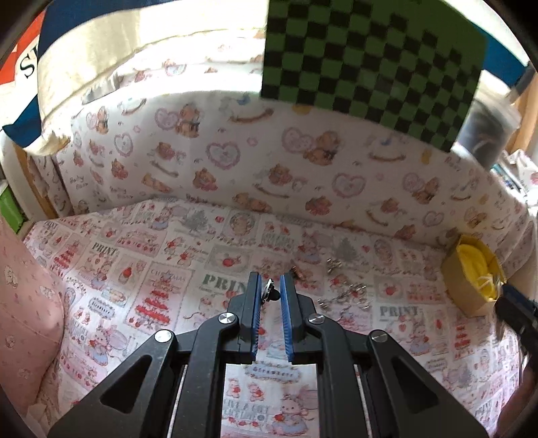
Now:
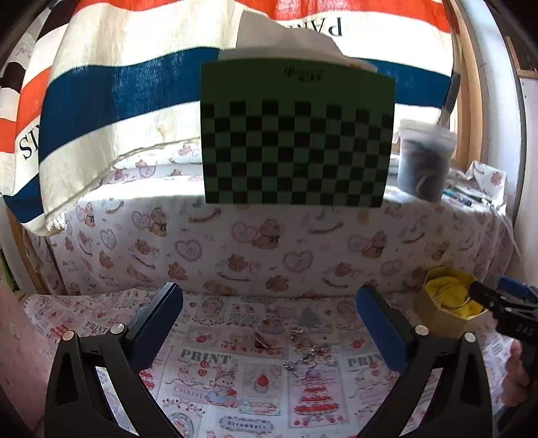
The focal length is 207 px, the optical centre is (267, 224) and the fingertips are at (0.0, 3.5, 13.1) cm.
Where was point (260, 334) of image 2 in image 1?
[295, 262]
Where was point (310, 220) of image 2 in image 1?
[374, 143]
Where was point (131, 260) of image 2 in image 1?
[149, 167]
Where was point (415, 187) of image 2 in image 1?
[472, 148]
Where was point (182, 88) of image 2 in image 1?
out of view
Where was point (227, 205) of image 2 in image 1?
[286, 105]
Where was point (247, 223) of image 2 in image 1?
[303, 131]
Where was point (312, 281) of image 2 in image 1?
[356, 211]
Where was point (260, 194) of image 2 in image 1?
[332, 99]
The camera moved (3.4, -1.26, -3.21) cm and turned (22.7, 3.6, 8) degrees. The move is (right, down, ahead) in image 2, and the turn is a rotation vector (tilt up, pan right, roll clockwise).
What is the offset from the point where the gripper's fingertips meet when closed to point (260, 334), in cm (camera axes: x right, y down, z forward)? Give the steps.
In image 1: (295, 262)
Lens distortion: significant, but it mostly cancels in the depth
Without the rotation = (295, 262) rotated by (-22.7, -3.6, -8) degrees = (297, 353)
Shift in x = 297 − 260 = 37 px
Pixels from centre = 297 − 267 = 30 px
Depth = (focal length × move right − pixels from centre × move ahead) / shift = (207 × 3.4 − 30 × (-3.21)) / 37 = (703.8 − (-96.3)) / 37 = 800.1 / 37 = 21.6 cm
Right of the camera ≈ -0.8 cm
Down from the camera ≈ 12.6 cm
Offset = (right, down, depth) − fingertips = (-0.8, 12.6, 21.6) − (0.0, 3.5, 13.1) = (-0.8, 9.1, 8.5) cm
Between the fingers? no
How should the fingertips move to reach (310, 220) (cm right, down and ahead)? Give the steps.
In image 1: (374, 143)
Lens distortion: too large to triangulate
Depth by eye ≈ 21.4 cm
Right of the camera = (x − centre x) × depth / focal length = (310 − 267) × 21.4 / 207 = 4.4 cm
Down from the camera = (y − centre y) × depth / focal length = (220 − 224) × 21.4 / 207 = -0.4 cm
Offset = (right, down, depth) − fingertips = (4.4, -0.4, 21.4) − (0.0, 3.5, 13.1) = (4.4, -3.9, 8.3) cm
Between the fingers? no
